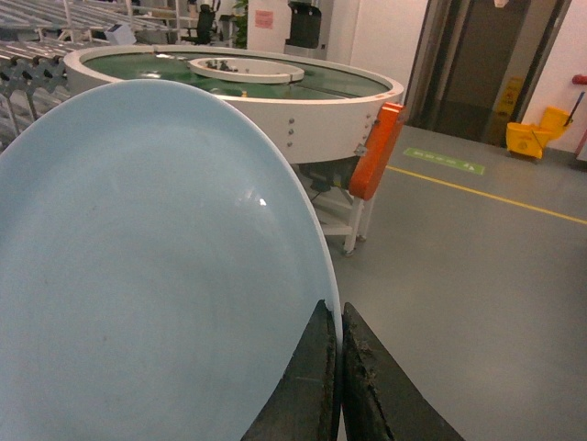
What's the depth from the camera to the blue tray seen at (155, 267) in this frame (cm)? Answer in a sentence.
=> The distance from the camera to the blue tray seen at (155, 267) is 14 centimeters.
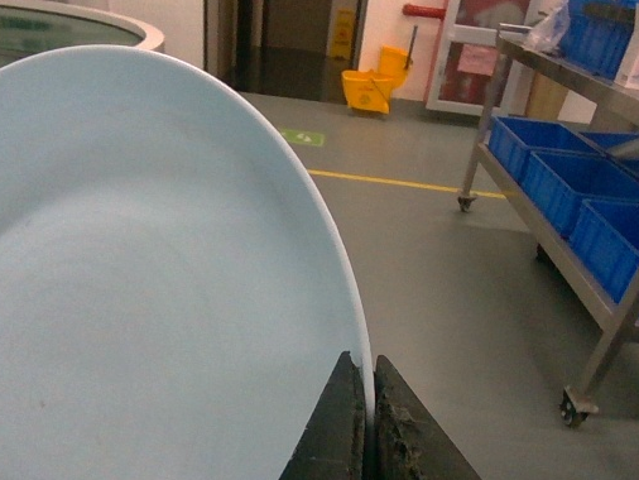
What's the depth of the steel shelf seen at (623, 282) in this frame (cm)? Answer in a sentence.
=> The distance from the camera to the steel shelf seen at (623, 282) is 141 centimeters.
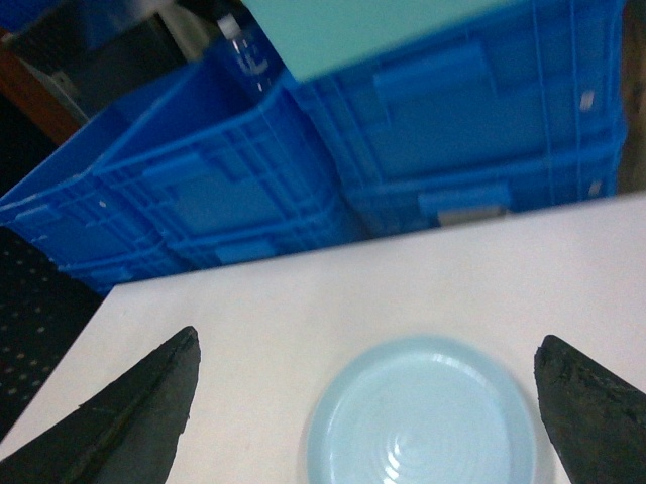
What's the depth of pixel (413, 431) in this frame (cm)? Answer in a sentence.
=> The distance from the camera to pixel (413, 431) is 35 centimeters.
